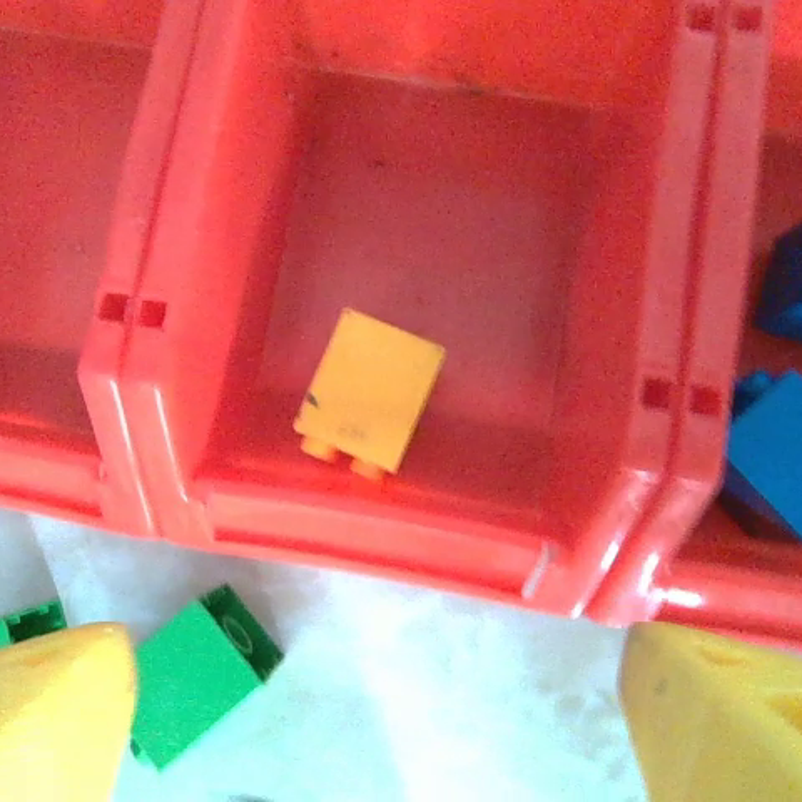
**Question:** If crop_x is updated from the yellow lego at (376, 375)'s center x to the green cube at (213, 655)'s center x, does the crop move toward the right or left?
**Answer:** left

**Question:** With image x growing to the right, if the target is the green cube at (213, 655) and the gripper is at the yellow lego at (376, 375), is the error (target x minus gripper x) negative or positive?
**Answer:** negative

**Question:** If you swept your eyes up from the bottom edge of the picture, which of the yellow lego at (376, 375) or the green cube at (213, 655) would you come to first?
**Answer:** the green cube

